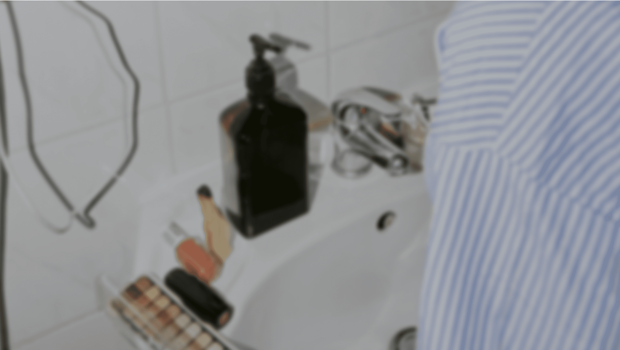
<question>Camera-to-black cosmetic cap at (199, 298) range?</question>
<answer>33.8 inches</answer>
<question>The soap dispenser pump nozzle at (260, 68) — depth?</question>
<answer>34.9 inches</answer>
<question>Tell me how far into the scene the black soap dispenser bottle at (263, 152) sits, measured from the camera.</question>
<answer>35.9 inches</answer>
<question>Which sits further from the lens, pixel (413, 118) or pixel (124, 4)?</question>
<answer>pixel (413, 118)</answer>
<question>Give the depth of the coral lipstick tube at (194, 254) relative to the camera.</question>
<answer>35.4 inches</answer>
<question>For this image, determine the depth of pixel (246, 169).</question>
<answer>36.0 inches</answer>
<question>How distant is the black cosmetic cap at (199, 298) from the black soap dispenser bottle at (263, 152)?</question>
<answer>6.1 inches</answer>
